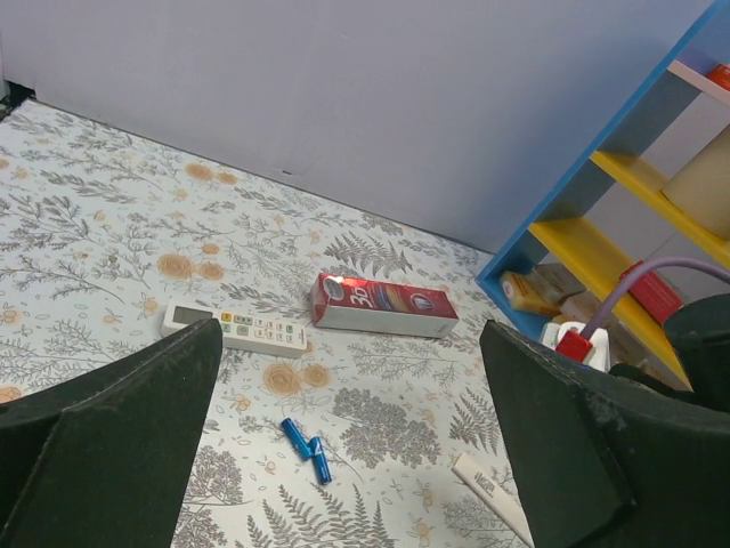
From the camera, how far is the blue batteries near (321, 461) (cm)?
41.6 centimeters.
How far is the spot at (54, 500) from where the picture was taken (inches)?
2.7 inches.
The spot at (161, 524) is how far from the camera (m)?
0.106 meters.
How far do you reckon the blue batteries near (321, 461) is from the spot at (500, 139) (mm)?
592 millimeters.
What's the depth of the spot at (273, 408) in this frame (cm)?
44.2 centimeters.
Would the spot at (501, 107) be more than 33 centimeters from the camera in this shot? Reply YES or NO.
YES.
